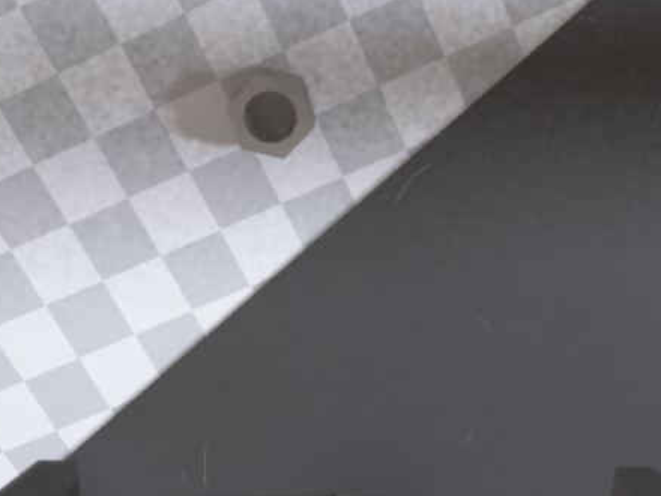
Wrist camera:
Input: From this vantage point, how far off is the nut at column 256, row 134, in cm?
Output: 20.2 centimetres
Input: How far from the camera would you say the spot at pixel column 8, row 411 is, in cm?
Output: 23.5 centimetres
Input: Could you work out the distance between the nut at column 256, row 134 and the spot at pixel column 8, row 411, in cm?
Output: 9.5 centimetres
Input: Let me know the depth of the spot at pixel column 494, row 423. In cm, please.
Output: 23.3 centimetres
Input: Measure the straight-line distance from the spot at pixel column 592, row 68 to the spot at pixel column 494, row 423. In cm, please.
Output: 8.7 centimetres
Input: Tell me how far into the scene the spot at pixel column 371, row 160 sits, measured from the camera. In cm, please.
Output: 21.0 centimetres
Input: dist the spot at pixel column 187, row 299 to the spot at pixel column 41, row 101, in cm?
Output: 5.4 centimetres
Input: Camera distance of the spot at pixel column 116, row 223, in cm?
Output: 21.7 centimetres
